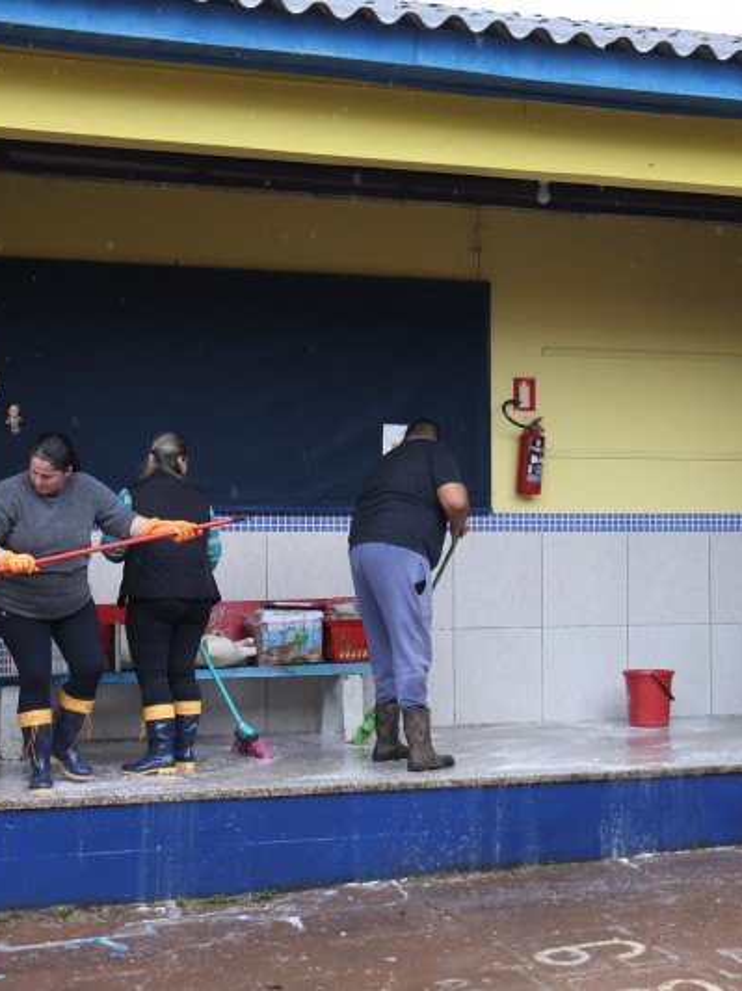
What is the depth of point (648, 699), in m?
9.016
